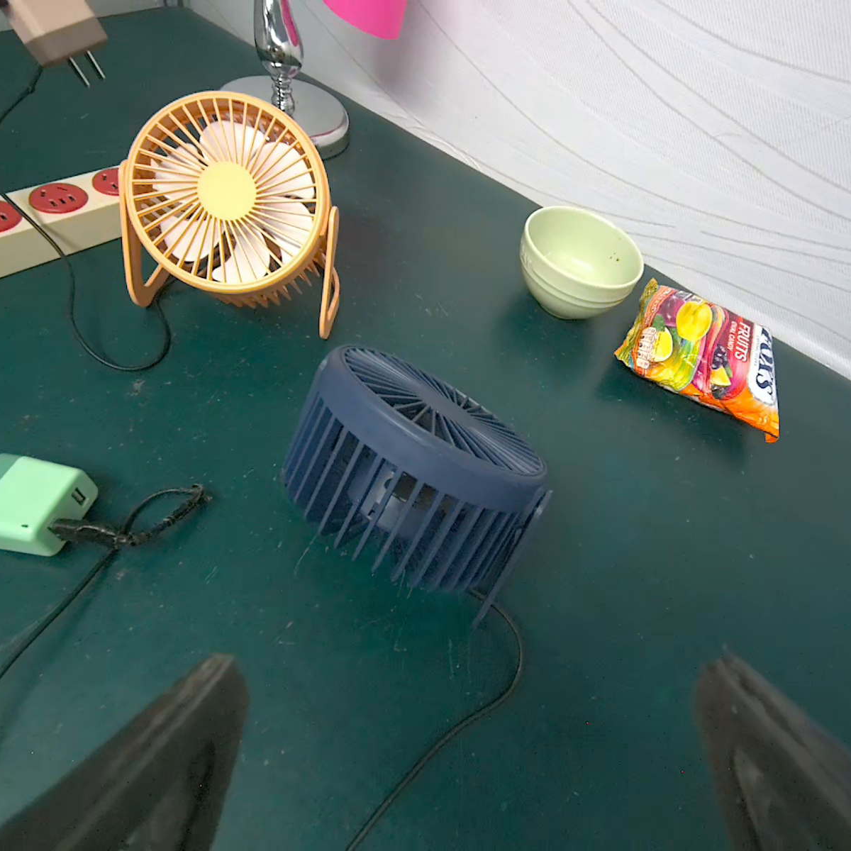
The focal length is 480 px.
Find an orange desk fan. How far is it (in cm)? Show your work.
Location: (227, 208)
Opposite edges: (218, 298), (254, 98)
Apparent span = √((254 − 218)² + (298 − 98)²) = 203 px
Real span ≈ 13.8 cm
Distance from the camera = focal length × real span ÷ apparent span = 480 × 13.8 ÷ 203 = 32.6 cm
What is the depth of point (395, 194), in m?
0.554
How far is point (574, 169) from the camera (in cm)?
57.3
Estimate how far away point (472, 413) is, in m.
0.278
